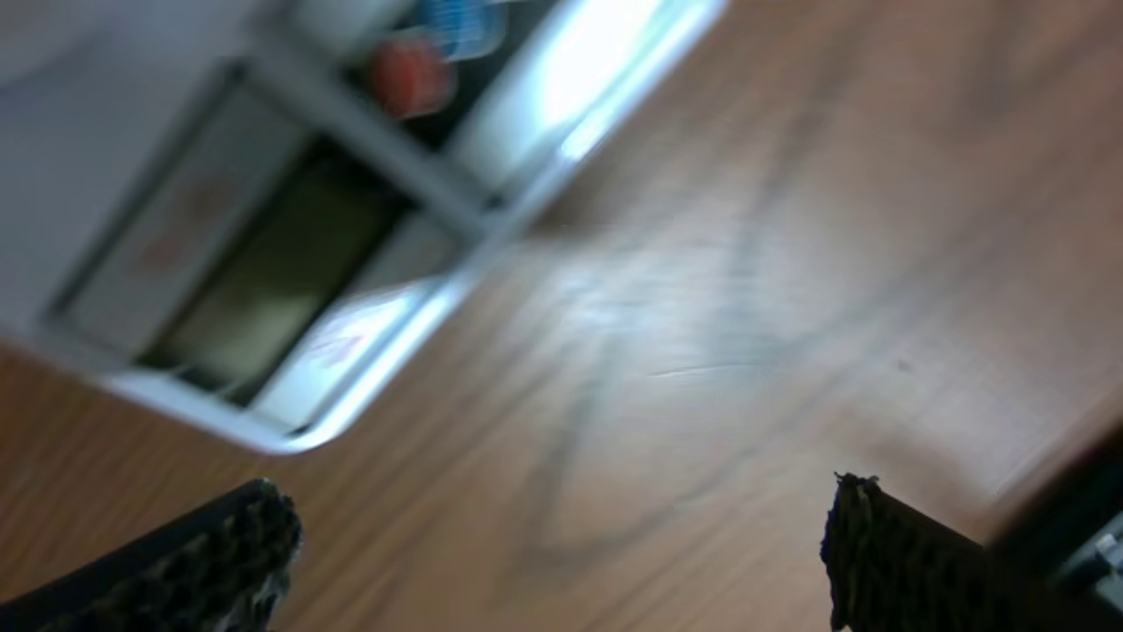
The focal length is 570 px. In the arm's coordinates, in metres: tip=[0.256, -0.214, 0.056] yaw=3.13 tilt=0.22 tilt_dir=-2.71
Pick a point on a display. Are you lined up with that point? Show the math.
Display: pixel (264, 264)
Spot straight below the gripper: (512, 354)
Gap right in the picture ≈ -0.053 m
Gap up in the picture ≈ 0.033 m
Picture right, in the arm's axes = (cos(yaw), sin(yaw)) = (cos(3.13), sin(3.13)) = (-1.000, 0.012)
Picture up, in the arm's axes = (-sin(yaw), cos(yaw)) = (-0.012, -1.000)
Move = gap right · picture right + gap up · picture up = -0.053 · (-1.000, 0.012) + 0.033 · (-0.012, -1.000) = (0.053, -0.034) m
Target = tip + move = (0.256, -0.214) + (0.053, -0.034) = (0.309, -0.248) m
Distance to move = √(0.053² + (-0.034)²) = 0.063 m
Lined up (within 0.02 m)? 0.063 ≥ 0.02, so no
